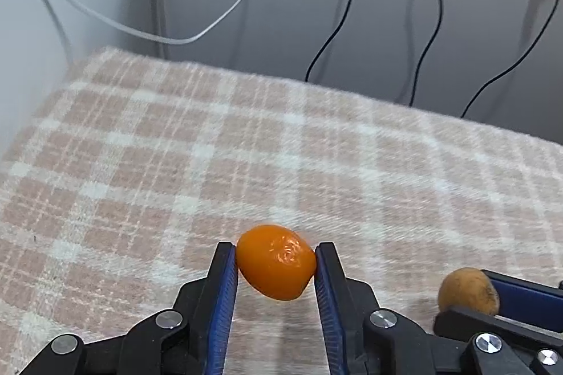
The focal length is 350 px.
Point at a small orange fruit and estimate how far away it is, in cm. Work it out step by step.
Pixel: (276, 261)
Endpoints: (239, 238), (309, 282)
Apparent span = sqrt((309 - 239)**2 + (282 - 238)**2) = 83 px
Physical span ~ 2.8 cm
Distance from the camera = focal length * physical span / apparent span = 350 * 2.8 / 83 = 11.8 cm
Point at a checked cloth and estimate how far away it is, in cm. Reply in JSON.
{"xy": [181, 183], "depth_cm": 17.9}
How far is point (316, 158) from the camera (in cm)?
20.7
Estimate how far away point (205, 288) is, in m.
0.095
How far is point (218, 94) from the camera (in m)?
0.231
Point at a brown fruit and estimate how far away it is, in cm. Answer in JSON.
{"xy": [468, 290], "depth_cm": 12.0}
